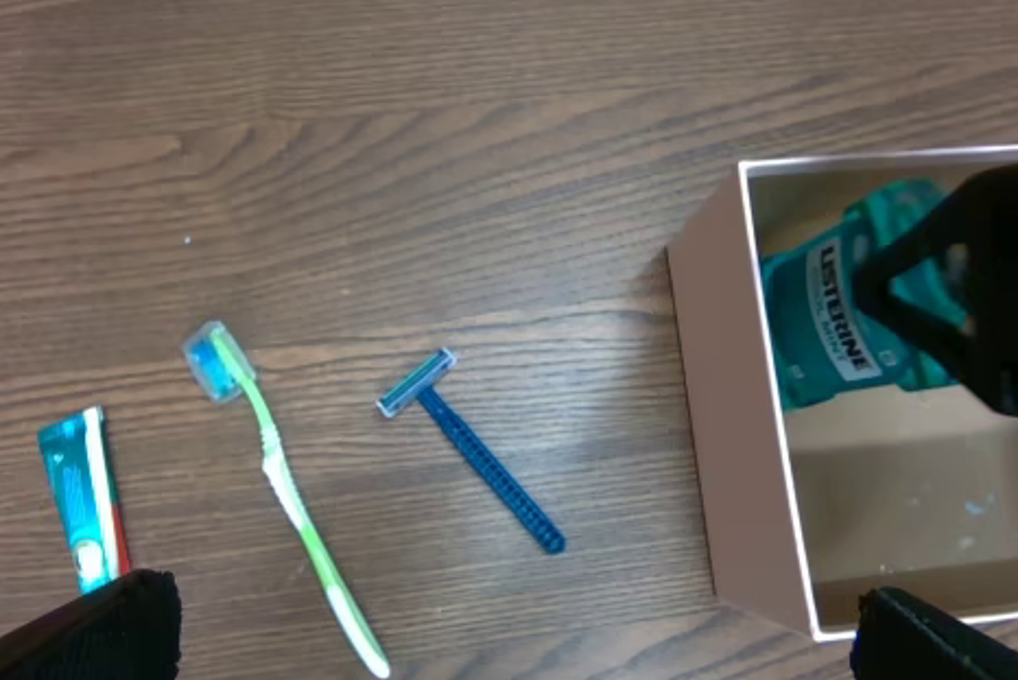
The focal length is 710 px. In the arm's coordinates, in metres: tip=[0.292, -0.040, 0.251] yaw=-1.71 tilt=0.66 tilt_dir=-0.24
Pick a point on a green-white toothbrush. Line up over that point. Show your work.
Green-white toothbrush: at (221, 368)
Going straight down, the gripper lands at: (468, 533)
Error right in the image ≈ -0.123 m
Error up in the image ≈ 0.078 m
Image right, in the arm's axes = (cos(yaw), sin(yaw)) = (cos(-1.71), sin(-1.71)) = (-0.139, -0.990)
Image up, in the arm's axes = (-sin(yaw), cos(yaw)) = (0.990, -0.139)
Move = error right × image right + error up × image up = -0.123 × (-0.139, -0.990) + 0.078 × (0.990, -0.139) = (0.094, 0.111) m
New position = tip + move = (0.292, -0.040) + (0.094, 0.111) = (0.386, 0.071) m
Distance to move = √(0.094² + 0.111²) = 0.145 m
Lined up before the move (within 0.02 m)? 0.145 ≥ 0.02, so no
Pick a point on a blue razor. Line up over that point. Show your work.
Blue razor: at (416, 388)
Going straight down, the gripper lands at: (468, 533)
Error right in the image ≈ -0.028 m
Error up in the image ≈ 0.069 m
Image right, in the arm's axes = (cos(yaw), sin(yaw)) = (cos(-1.71), sin(-1.71)) = (-0.139, -0.990)
Image up, in the arm's axes = (-sin(yaw), cos(yaw)) = (0.990, -0.139)
Move = error right × image right + error up × image up = -0.028 × (-0.139, -0.990) + 0.069 × (0.990, -0.139) = (0.072, 0.018) m
New position = tip + move = (0.292, -0.040) + (0.072, 0.018) = (0.364, -0.022) m
Distance to move = √(0.072² + 0.018²) = 0.074 m
Lined up before the move (within 0.02 m)? 0.074 ≥ 0.02, so no
